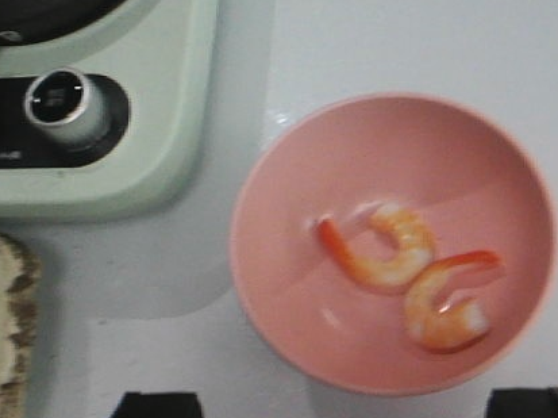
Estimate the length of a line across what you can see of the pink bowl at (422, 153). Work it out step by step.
Physical size ≈ 13.1 cm
Opposite edges: (231, 244), (554, 244)
Size in pixels = 554 − 231 = 323 px
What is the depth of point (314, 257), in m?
0.32
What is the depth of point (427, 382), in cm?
25.9
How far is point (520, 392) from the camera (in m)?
0.11
